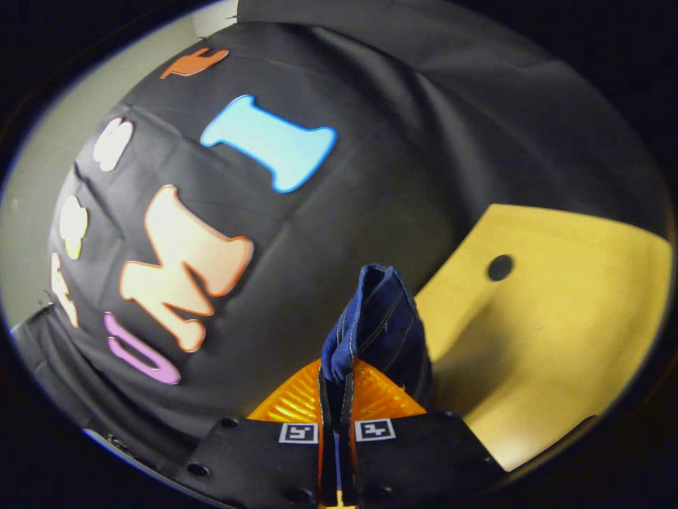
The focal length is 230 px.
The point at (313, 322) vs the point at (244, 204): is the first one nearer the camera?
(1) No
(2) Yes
(1)
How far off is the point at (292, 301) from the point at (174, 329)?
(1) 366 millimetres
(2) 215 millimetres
(1)
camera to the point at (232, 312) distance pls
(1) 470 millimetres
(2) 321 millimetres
(1)
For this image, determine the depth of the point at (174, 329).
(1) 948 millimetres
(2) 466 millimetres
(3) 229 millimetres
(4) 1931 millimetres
(2)
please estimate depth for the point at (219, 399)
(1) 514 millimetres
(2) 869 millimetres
(1)
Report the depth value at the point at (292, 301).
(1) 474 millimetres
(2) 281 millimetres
(1)
